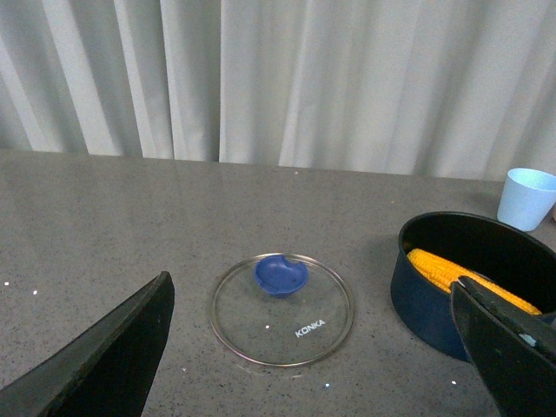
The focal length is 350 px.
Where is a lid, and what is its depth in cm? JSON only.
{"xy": [288, 323], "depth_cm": 38.8}
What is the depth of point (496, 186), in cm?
69.0
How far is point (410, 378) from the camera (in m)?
0.335
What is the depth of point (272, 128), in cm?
71.4
